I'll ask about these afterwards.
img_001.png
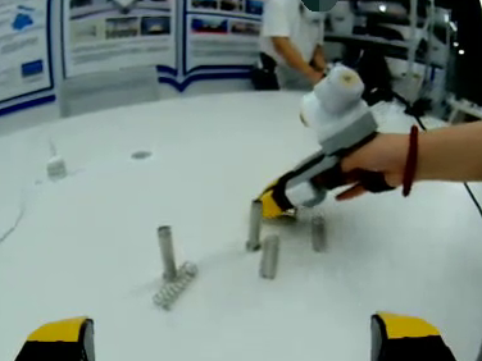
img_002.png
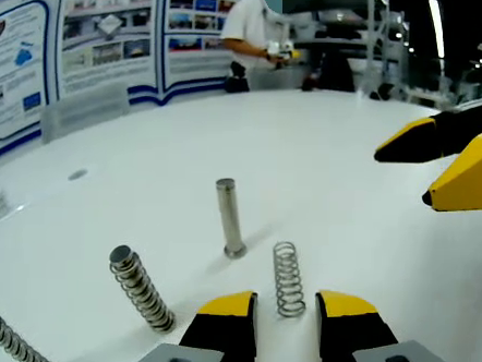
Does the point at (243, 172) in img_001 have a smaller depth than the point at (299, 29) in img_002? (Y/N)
Y.

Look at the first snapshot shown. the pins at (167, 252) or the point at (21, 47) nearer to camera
pins at (167, 252)

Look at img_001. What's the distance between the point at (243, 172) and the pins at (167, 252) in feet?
0.9

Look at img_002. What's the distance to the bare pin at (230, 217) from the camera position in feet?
0.5

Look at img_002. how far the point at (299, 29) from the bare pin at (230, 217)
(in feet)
9.0

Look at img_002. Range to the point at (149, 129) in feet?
1.9

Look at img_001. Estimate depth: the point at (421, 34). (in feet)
7.7

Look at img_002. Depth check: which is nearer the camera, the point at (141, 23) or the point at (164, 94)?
point at (141, 23)

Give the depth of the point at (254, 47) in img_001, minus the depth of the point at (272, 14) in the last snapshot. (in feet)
4.6

